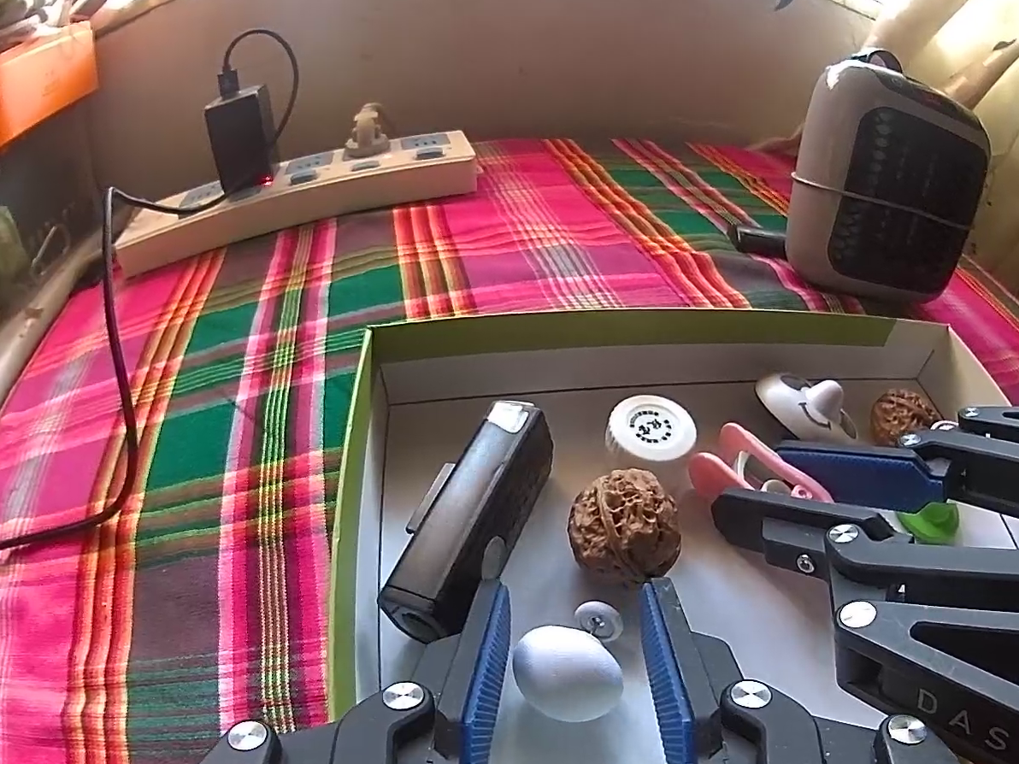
Input: Cutting a taut straight cable from the camera to each object, which object, the power strip or the brown ball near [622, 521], gets the longer cable?
(1) the brown ball (2) the power strip
Output: 2
Input: If they were matching objects, which would take up more pixels in this wrist-camera shot, the power strip or the brown ball?
(1) the power strip (2) the brown ball
Output: 2
Input: Tracing a straight line with your finger from the brown ball toward the power strip, do you move right or left?
(1) right (2) left
Output: 2
Input: If the wrist camera rolled 180 degrees about its lens axis, on which side of the power strip would the brown ball appear, right or left?
(1) right (2) left
Output: 2
